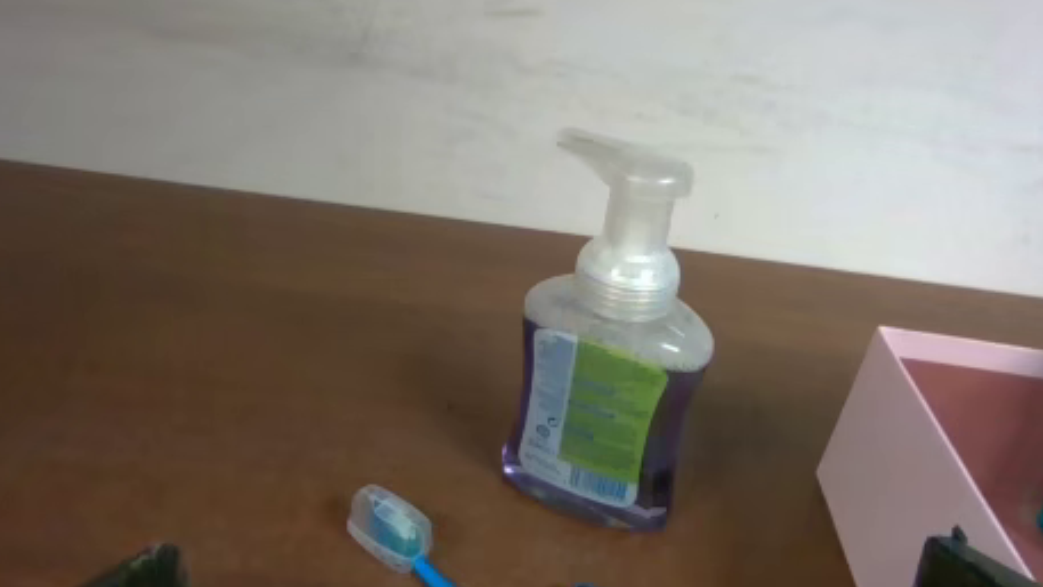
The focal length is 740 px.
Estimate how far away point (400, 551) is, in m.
0.30
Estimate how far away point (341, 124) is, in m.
0.59
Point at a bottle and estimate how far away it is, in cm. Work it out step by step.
Position in the image: (615, 339)
Edge pixels: (525, 313), (710, 353)
Apparent span = sqrt((710 - 525)^2 + (353 - 313)^2) = 189 px
Actual span: about 7.6 cm
Depth = focal length * actual span / apparent span = 740 * 7.6 / 189 = 29.8 cm
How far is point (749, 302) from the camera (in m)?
0.56
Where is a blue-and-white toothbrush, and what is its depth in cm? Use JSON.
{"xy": [391, 533], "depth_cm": 29.9}
